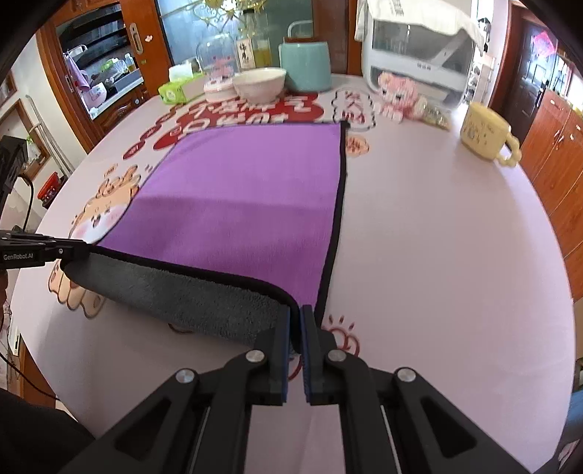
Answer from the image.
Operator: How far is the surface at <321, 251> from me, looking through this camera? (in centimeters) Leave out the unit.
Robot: 20.4
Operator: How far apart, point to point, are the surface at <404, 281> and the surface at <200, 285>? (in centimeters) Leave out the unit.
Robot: 17.0
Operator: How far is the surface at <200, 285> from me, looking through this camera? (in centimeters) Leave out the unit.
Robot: 13.5
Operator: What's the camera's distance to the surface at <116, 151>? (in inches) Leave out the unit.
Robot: 15.9
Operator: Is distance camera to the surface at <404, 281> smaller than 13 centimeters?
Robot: no
